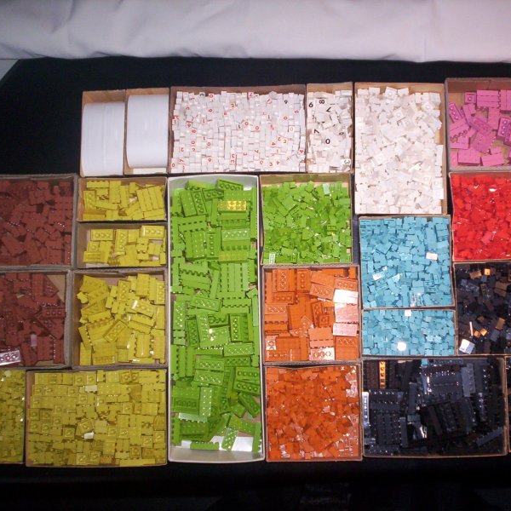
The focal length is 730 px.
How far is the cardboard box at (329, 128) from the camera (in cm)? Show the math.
Edges: (329, 84), (329, 173)
Physical size: about 8.1 cm
Size in the image = 173 - 84 = 89 px
Depth = focal length * physical size / size in the image = 730 * 8.1 / 89 = 66.4 cm
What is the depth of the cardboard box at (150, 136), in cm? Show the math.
Edges: (147, 89), (146, 174)
Physical size: about 7.7 cm
Size in the image = sqrt((147 - 146)^2 + (174 - 89)^2) = 85 px
Depth = focal length * physical size / size in the image = 730 * 7.7 / 85 = 66.1 cm
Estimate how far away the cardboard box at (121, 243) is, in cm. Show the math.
Edges: (76, 246), (167, 246)
Physical size: about 8.0 cm
Size in the image = 167 - 76 = 91 px
Depth = focal length * physical size / size in the image = 730 * 8.0 / 91 = 64.2 cm
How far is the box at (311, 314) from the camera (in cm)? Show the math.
Edges: (263, 314), (360, 314)
Physical size: about 8.5 cm
Size in the image = 360 - 263 = 97 px
Depth = focal length * physical size / size in the image = 730 * 8.5 / 97 = 64.0 cm
